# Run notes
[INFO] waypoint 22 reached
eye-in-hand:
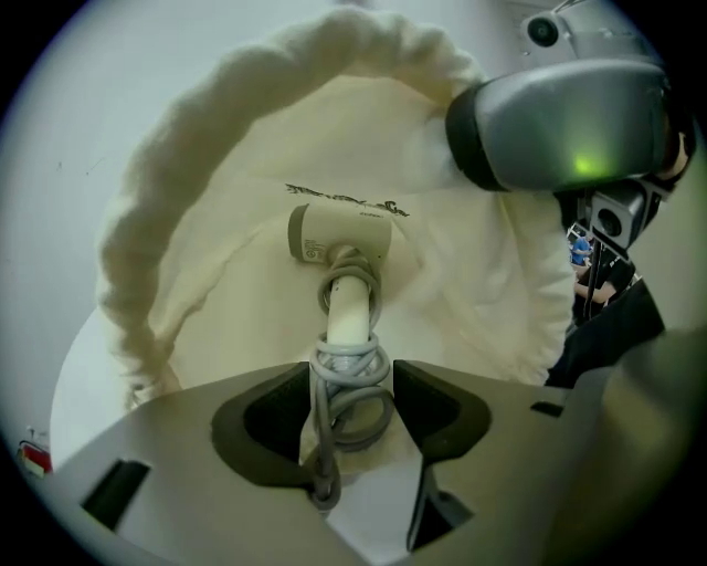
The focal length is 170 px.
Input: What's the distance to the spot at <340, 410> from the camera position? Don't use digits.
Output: Seventy-eight millimetres
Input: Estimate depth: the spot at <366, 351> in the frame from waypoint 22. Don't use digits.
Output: Eighty-nine millimetres
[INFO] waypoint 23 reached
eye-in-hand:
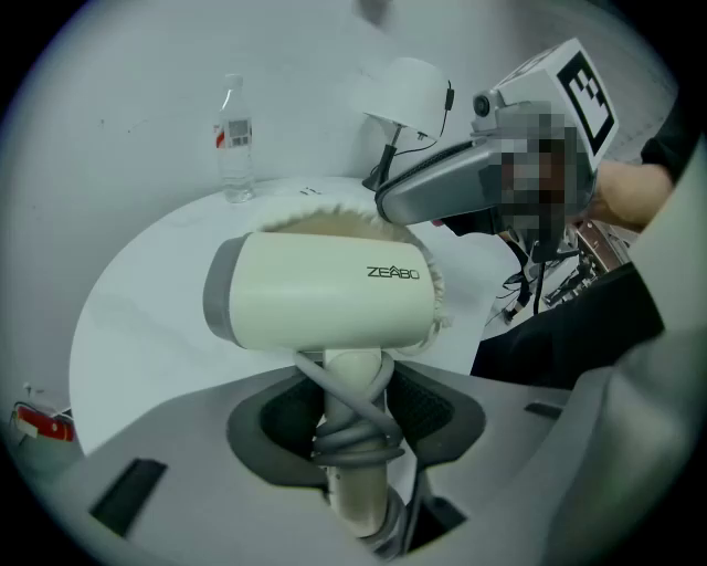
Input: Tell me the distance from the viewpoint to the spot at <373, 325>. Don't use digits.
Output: Ninety-one millimetres
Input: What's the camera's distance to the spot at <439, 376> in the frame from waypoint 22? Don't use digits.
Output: Sixty-four millimetres
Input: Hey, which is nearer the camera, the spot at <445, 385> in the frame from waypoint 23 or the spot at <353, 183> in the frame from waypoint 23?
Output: The spot at <445, 385> in the frame from waypoint 23
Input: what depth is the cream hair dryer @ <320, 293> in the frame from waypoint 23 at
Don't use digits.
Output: Eighty-five millimetres
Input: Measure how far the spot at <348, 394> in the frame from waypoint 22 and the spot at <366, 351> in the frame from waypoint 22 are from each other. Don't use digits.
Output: Twenty-six millimetres
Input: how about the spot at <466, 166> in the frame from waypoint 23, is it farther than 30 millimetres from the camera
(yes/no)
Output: Yes
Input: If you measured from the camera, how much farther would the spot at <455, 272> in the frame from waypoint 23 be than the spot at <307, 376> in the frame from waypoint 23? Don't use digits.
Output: Two hundred three millimetres
